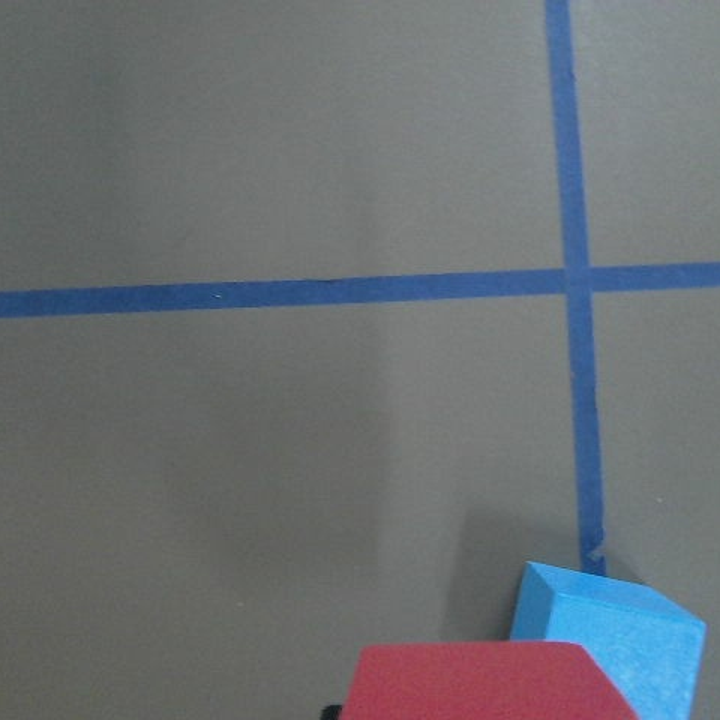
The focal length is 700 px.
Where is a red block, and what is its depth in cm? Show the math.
Position in the image: (431, 681)
Edges: (353, 681), (609, 681)
Size in pixels = 609 - 353 = 256 px
Actual size ≈ 5.2 cm
Distance = focal length × actual size / size in pixels = 700 × 5.2 / 256 = 14.2 cm
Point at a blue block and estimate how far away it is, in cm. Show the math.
Position in the image: (638, 633)
Edges: (524, 578), (695, 683)
Size in pixels = √((695 - 524)² + (683 - 578)²) = 201 px
Actual size ≈ 6.3 cm
Distance = focal length × actual size / size in pixels = 700 × 6.3 / 201 = 21.9 cm
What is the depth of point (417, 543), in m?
0.260
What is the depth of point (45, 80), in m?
0.267
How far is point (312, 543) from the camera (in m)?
0.258
